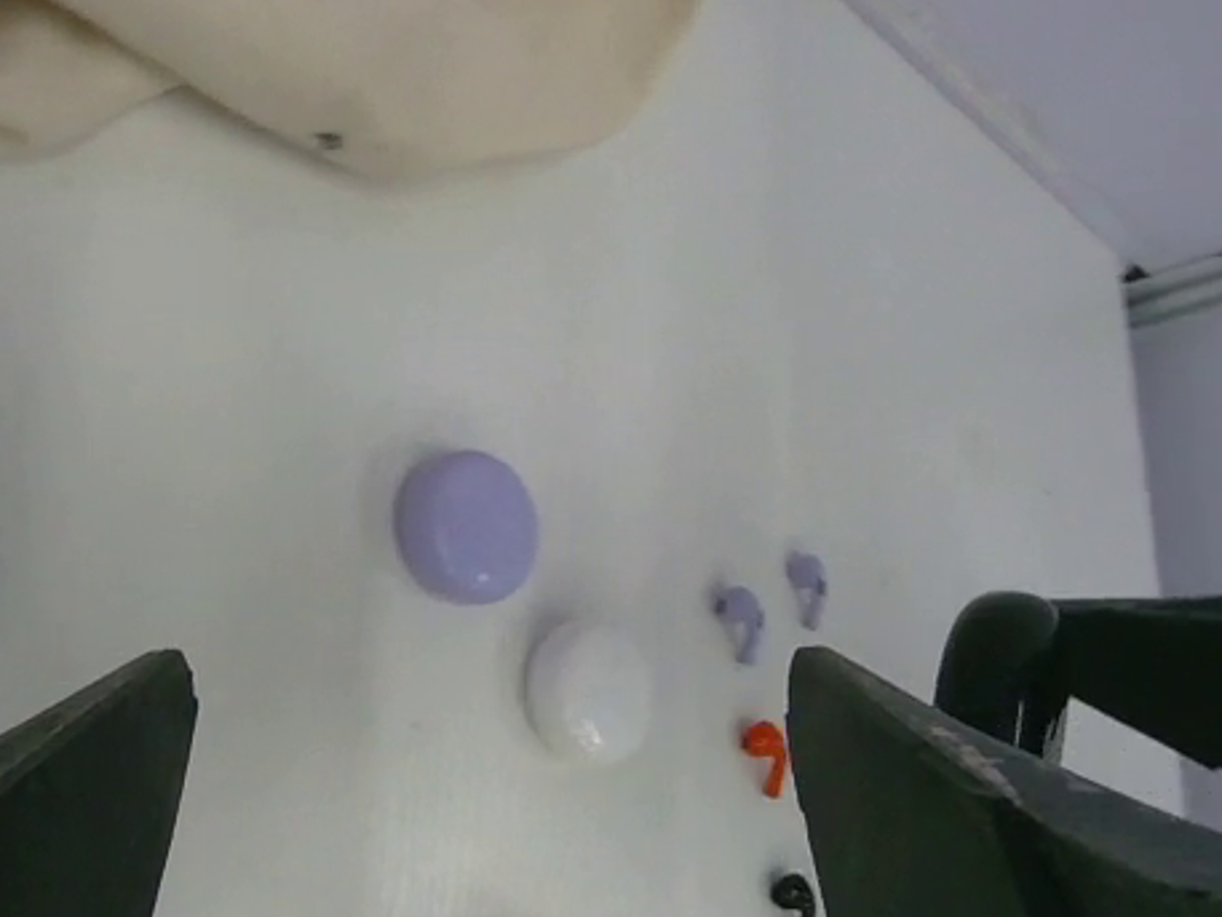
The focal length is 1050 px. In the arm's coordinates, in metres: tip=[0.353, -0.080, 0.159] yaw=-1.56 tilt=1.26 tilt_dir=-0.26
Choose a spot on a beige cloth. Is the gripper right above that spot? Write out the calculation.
Beige cloth: at (405, 33)
Going straight down, the gripper lands at: (107, 738)
Error right in the picture ≈ 0.048 m
Error up in the picture ≈ 0.202 m
Picture right, in the arm's axes = (cos(yaw), sin(yaw)) = (cos(-1.56), sin(-1.56)) = (0.011, -1.000)
Picture up, in the arm's axes = (-sin(yaw), cos(yaw)) = (1.000, 0.011)
Move = error right × picture right + error up × picture up = 0.048 × (0.011, -1.000) + 0.202 × (1.000, 0.011) = (0.203, -0.046) m
Goal = tip + move = (0.353, -0.080) + (0.203, -0.046) = (0.556, -0.126) m
Distance to move = √(0.203² + (-0.046)²) = 0.208 m
Lined up (within 0.02 m)? 0.208 ≥ 0.02, so no
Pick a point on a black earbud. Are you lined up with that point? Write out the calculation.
Black earbud: at (790, 894)
Going straight down, the gripper lands at: (107, 738)
Error right in the picture ≈ 0.278 m
Error up in the picture ≈ -0.047 m
Picture right, in the arm's axes = (cos(yaw), sin(yaw)) = (cos(-1.56), sin(-1.56)) = (0.011, -1.000)
Picture up, in the arm's axes = (-sin(yaw), cos(yaw)) = (1.000, 0.011)
Move = error right × picture right + error up × picture up = 0.278 × (0.011, -1.000) + (-0.047) × (1.000, 0.011) = (-0.044, -0.279) m
Goal = tip + move = (0.353, -0.080) + (-0.044, -0.279) = (0.309, -0.359) m
Distance to move = √((-0.044)² + (-0.279)²) = 0.282 m
Lined up (within 0.02 m)? 0.282 ≥ 0.02, so no
